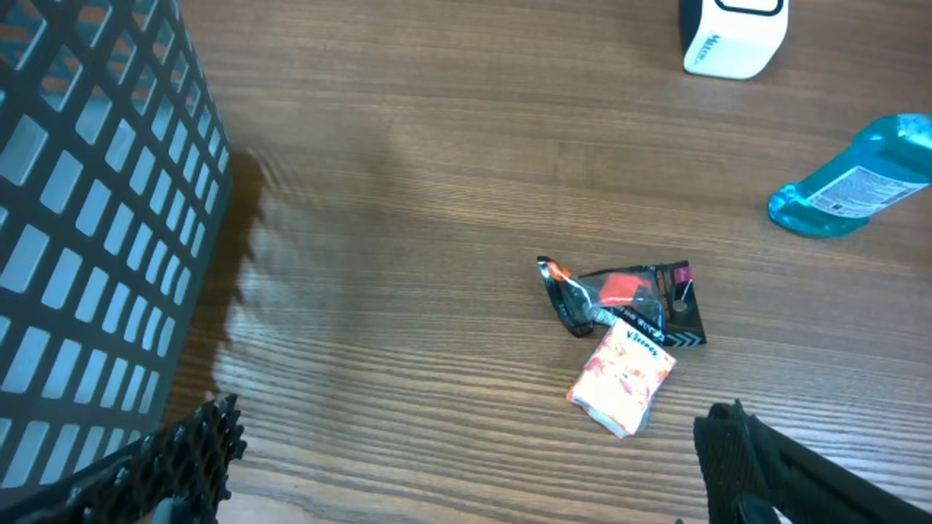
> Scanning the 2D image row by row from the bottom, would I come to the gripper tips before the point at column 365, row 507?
no
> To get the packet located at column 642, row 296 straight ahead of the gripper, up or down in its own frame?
down
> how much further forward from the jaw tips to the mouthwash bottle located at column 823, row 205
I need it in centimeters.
31.7 centimeters
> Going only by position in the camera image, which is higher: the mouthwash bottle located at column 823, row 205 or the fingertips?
the mouthwash bottle located at column 823, row 205
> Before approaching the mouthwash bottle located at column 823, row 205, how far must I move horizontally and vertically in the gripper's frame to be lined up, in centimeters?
right by 30.9 centimeters / down by 6.1 centimeters
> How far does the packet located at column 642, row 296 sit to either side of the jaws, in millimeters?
right by 142 millimeters
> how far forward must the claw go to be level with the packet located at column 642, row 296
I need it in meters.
0.262 meters
